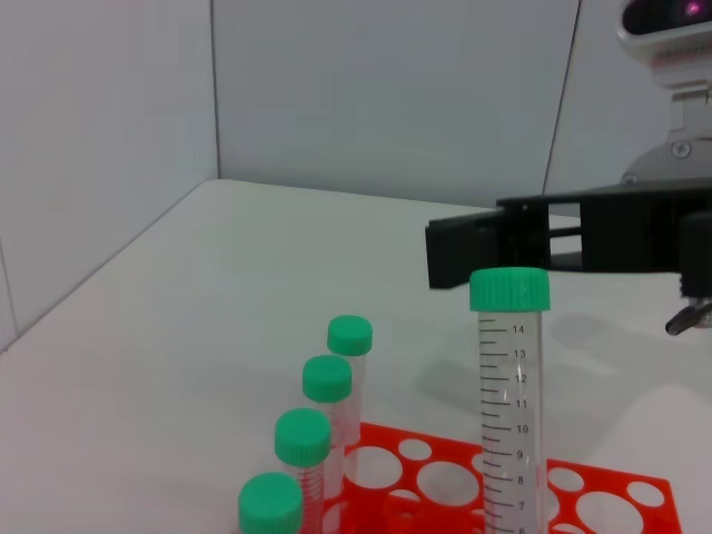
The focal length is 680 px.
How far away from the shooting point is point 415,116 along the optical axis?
2.420 ft

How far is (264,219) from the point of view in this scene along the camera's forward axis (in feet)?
2.277

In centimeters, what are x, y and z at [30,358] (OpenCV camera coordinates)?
(-21.4, 6.0, 46.1)

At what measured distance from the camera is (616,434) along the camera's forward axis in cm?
43.5

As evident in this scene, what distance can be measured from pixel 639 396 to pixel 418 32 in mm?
419

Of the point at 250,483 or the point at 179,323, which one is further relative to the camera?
the point at 179,323

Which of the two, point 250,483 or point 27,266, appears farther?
point 27,266

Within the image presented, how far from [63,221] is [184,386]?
0.165 meters

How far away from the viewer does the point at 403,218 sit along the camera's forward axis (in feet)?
2.370

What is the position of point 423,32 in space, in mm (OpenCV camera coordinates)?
(76, -242, 696)

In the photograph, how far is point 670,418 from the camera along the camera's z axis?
1.486 ft

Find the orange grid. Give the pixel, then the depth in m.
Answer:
(445, 490), 0.317 m

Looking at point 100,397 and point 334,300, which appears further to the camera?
point 334,300

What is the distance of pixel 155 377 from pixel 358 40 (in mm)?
425

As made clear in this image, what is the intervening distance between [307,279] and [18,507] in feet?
0.967

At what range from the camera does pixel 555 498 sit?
12.37 inches

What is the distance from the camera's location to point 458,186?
768 millimetres

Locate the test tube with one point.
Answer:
(511,412)

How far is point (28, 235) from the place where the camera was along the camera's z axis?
46.8 cm
